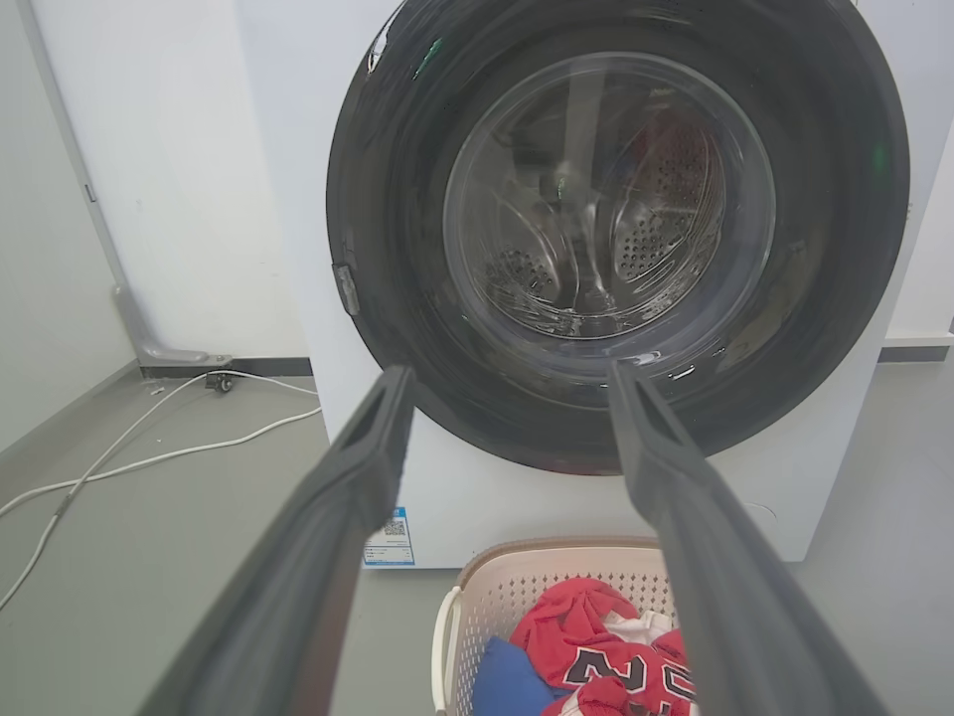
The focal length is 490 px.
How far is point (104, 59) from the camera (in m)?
0.874
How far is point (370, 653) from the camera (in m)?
0.588
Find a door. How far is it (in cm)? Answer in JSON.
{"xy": [846, 198], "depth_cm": 39.7}
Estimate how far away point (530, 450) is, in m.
0.515
